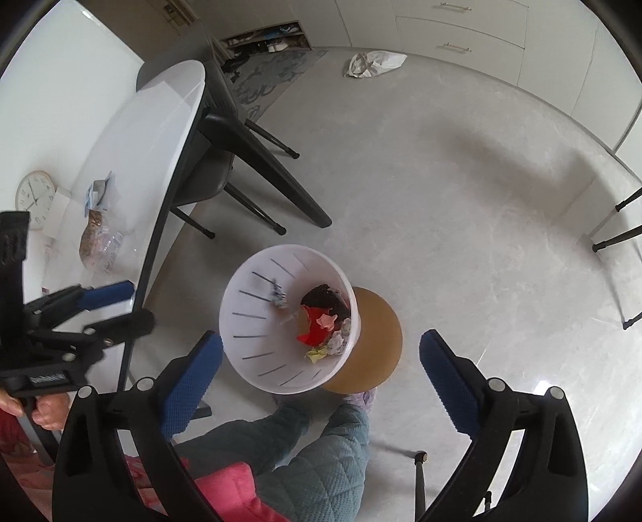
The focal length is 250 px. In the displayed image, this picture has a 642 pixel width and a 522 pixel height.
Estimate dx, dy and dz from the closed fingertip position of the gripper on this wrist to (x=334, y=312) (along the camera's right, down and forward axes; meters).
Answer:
(0.027, 0.065, 0.405)

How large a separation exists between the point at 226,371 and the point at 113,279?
86.8 cm

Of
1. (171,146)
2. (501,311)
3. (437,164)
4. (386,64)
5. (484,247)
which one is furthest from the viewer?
(386,64)

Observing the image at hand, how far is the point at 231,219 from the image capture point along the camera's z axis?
116.3cm

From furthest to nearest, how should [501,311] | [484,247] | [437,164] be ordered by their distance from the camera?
1. [437,164]
2. [484,247]
3. [501,311]

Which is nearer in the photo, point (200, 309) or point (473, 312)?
point (473, 312)

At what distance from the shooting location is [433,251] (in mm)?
819

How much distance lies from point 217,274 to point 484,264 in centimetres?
113.4

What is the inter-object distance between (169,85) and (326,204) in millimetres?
751

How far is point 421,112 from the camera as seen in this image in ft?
3.231

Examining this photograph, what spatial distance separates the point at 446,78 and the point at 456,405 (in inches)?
63.54

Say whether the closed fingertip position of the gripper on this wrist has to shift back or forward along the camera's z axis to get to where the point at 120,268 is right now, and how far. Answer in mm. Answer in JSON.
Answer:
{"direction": "forward", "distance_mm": 102}

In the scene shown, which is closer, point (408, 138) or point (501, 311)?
point (501, 311)

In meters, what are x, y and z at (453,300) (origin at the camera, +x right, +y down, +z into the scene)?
(0.452, 0.120, 0.754)

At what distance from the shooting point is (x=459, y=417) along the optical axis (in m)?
0.066

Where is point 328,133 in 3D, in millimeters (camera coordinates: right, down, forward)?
(35, -661, 1117)

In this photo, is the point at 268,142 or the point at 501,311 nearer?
the point at 501,311

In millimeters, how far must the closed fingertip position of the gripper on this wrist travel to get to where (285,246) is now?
308

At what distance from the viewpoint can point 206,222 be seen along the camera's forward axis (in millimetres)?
1229

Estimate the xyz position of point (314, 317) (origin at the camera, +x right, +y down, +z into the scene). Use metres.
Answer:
(-0.014, 0.111, 0.521)

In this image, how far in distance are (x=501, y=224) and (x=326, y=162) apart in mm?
801

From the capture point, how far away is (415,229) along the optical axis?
2.824 ft

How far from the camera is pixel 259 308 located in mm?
502

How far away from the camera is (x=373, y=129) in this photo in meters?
1.039

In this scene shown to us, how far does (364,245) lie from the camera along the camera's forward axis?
91.0 centimetres

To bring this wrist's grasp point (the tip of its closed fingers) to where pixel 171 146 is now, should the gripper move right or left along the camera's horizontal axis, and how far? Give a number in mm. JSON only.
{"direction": "left", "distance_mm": 204}

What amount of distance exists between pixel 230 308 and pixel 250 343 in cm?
8.0
